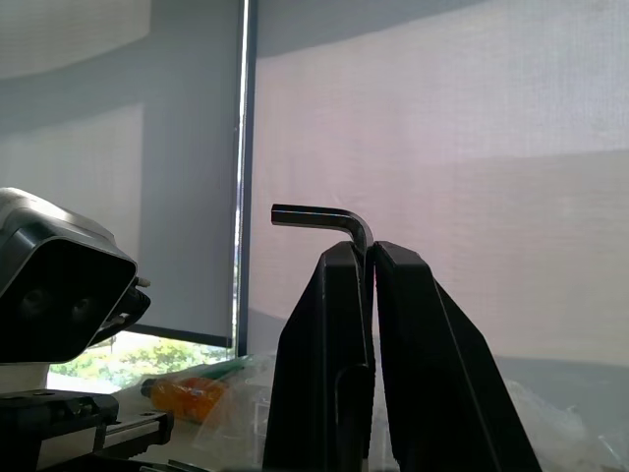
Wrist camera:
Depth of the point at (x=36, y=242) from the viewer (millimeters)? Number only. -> 111
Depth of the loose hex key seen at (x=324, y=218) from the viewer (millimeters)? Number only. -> 105
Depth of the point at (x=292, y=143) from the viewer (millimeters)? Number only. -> 813
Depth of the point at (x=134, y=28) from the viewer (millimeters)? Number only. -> 951
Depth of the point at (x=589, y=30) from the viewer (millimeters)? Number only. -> 576
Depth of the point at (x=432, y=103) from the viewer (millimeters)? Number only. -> 688
